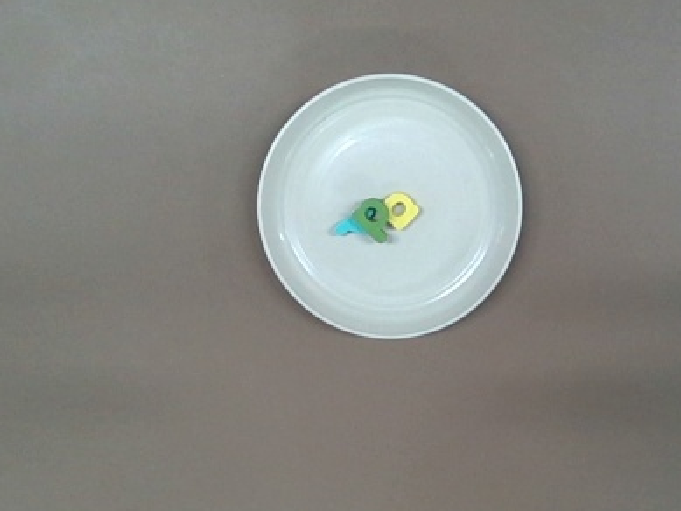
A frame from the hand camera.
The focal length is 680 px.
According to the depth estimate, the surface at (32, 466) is 0.605 metres from the camera.
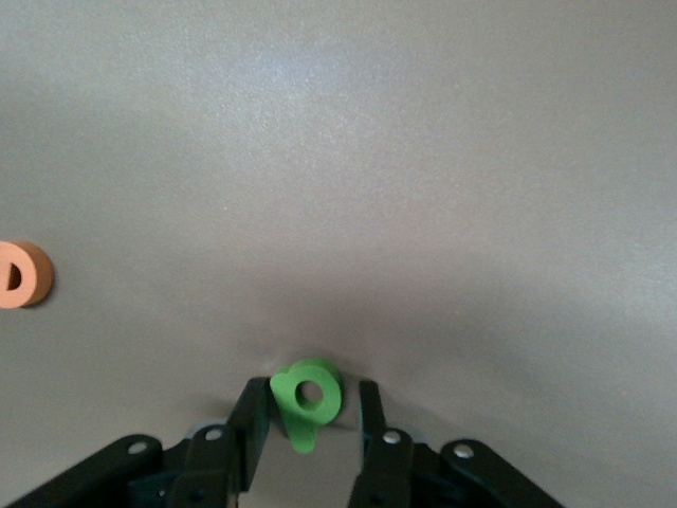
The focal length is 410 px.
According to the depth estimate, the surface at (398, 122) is 0.144 metres from the camera.
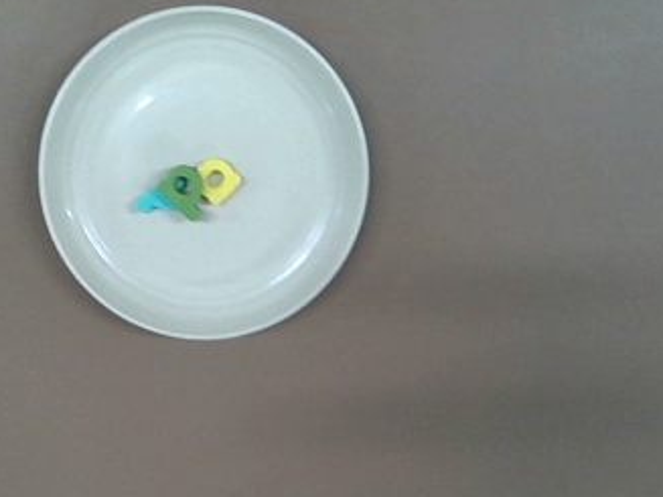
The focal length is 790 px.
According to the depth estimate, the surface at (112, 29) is 0.475 metres from the camera.
